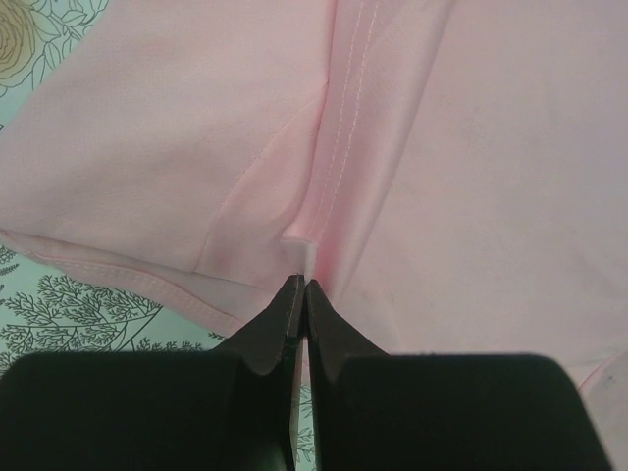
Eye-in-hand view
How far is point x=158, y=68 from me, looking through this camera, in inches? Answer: 6.2 in
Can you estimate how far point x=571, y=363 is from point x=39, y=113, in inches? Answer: 12.1 in
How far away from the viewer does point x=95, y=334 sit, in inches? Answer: 7.3 in
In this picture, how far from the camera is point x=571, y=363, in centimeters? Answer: 23.2 cm
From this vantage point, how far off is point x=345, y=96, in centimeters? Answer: 17.1 cm
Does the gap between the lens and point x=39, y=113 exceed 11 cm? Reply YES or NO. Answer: YES
